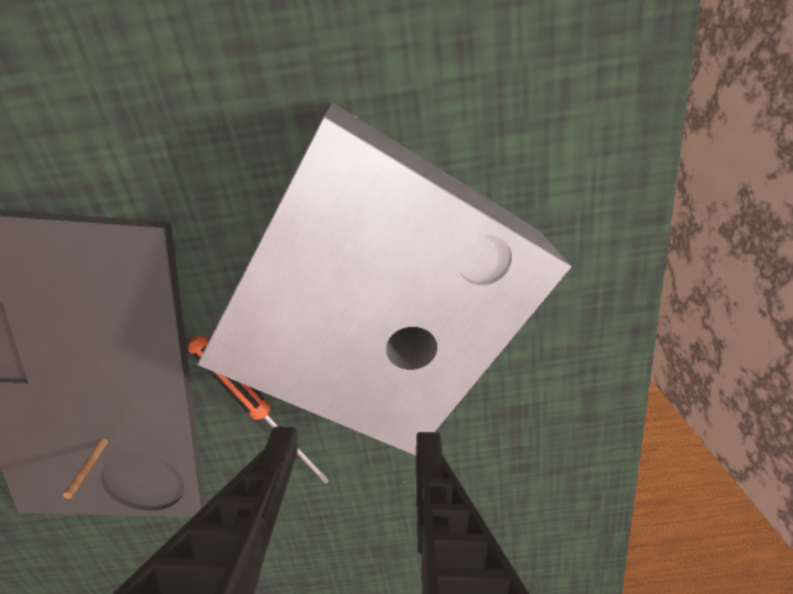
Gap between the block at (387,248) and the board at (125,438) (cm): 2.3
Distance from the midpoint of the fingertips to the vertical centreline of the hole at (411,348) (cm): 4.8
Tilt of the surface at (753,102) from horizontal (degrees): 90
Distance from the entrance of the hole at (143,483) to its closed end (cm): 0.4
